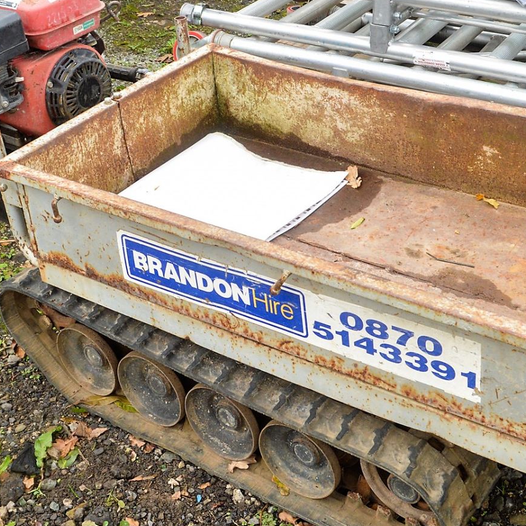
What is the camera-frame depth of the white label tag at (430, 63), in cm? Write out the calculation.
Edge pixels: (413, 59), (450, 67)
Actual size across the line of sight ≈ 14.0 cm
Size in pixels = sqrt((450 - 413)^2 + (67 - 59)^2) = 38 px
Focal length ≈ 960 px
Depth = focal length * actual size / size in pixels = 960 * 14.0 / 38 = 353.7 cm
